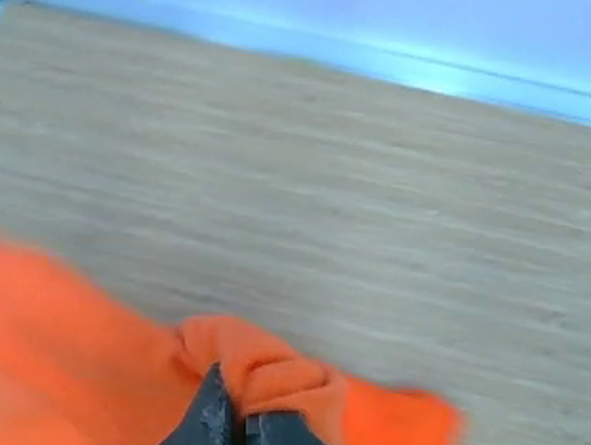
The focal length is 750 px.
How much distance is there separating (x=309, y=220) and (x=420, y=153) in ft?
0.340

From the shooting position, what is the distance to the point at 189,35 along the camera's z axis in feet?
2.090

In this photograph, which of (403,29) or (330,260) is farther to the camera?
(403,29)

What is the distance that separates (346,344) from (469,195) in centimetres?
15.3

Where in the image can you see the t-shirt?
[61, 402]

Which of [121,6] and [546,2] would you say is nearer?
[546,2]

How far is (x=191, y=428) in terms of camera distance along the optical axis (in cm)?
10.6

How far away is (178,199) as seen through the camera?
1.909ft

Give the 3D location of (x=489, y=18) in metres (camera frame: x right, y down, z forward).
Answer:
(0.143, -0.150, 0.577)

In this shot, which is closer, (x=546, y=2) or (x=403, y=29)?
(x=546, y=2)

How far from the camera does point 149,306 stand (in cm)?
55.0

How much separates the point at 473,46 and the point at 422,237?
0.159m

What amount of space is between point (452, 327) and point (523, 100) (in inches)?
7.84

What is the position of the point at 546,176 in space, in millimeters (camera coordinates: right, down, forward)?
(194, -35, 594)

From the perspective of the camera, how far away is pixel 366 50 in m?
0.629

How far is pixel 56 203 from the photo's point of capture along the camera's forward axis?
579 millimetres

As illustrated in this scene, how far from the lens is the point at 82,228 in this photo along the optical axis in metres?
0.571

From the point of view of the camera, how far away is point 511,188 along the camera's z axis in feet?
1.935
